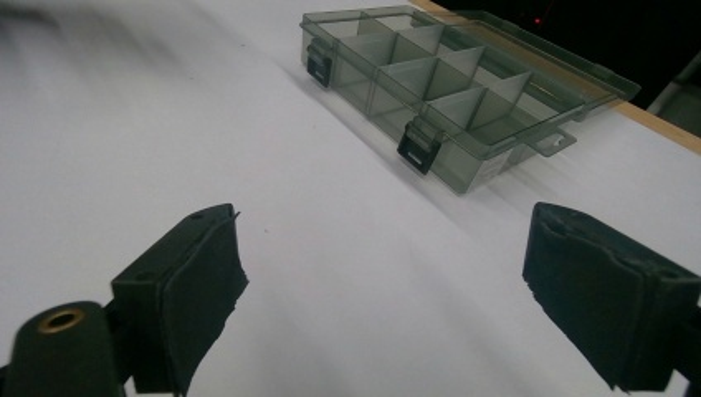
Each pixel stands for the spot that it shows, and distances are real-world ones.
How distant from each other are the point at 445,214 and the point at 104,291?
0.590ft

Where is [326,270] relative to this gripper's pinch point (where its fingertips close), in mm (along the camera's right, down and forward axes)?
(-20, 29, 67)

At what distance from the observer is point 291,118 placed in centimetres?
26.4

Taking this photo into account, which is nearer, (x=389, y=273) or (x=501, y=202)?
(x=389, y=273)

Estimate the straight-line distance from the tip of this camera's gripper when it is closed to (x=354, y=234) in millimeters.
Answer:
87

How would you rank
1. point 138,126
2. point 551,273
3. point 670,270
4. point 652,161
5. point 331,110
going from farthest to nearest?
point 652,161 → point 331,110 → point 138,126 → point 551,273 → point 670,270

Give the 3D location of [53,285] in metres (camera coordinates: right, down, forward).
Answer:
(-0.126, 0.037, 0.152)

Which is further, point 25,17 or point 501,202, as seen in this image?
point 25,17

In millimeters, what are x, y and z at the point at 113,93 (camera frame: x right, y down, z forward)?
(-167, -74, 251)

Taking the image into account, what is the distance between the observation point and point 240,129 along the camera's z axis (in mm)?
246

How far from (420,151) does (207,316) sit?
181 mm

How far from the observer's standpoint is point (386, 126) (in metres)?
0.26

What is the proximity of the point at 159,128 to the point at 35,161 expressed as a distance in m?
0.07

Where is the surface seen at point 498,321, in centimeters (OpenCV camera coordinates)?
(7.2, 6.0, 17.5)

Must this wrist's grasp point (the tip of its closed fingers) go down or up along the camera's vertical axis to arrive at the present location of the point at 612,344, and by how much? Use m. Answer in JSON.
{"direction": "down", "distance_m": 0.022}

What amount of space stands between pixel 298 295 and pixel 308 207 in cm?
5.6

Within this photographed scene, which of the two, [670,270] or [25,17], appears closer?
[670,270]

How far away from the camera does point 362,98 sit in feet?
0.89

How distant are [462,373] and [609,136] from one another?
28.5 centimetres

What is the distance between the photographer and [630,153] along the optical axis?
0.31 m

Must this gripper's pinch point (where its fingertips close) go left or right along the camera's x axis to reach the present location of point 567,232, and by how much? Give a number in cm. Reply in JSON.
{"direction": "right", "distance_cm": 3.9}

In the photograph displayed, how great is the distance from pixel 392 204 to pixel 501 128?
0.348 feet

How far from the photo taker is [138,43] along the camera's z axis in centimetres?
30.5

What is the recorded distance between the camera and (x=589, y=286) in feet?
0.24

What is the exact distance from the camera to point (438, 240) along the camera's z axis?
0.20 m

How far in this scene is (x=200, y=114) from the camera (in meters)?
0.25

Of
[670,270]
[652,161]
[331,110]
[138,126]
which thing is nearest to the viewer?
[670,270]
